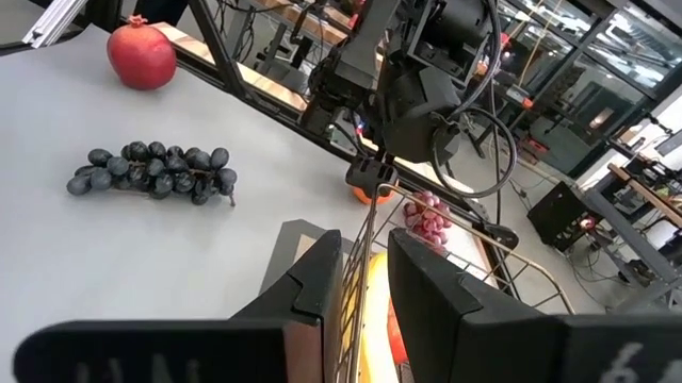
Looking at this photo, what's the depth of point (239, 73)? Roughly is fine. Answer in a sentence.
The camera is separated from point (239, 73) by 55 centimetres.
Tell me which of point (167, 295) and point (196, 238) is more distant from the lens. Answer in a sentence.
From the camera's viewpoint, the farther of point (167, 295) and point (196, 238) is point (196, 238).
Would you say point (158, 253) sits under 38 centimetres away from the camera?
Yes
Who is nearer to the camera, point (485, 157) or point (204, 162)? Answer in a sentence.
In this photo, of point (485, 157) and point (204, 162), the one closer to the camera is point (204, 162).
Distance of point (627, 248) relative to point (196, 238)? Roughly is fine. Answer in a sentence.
The 3D distance between point (196, 238) and point (627, 248) comes to 377 centimetres.
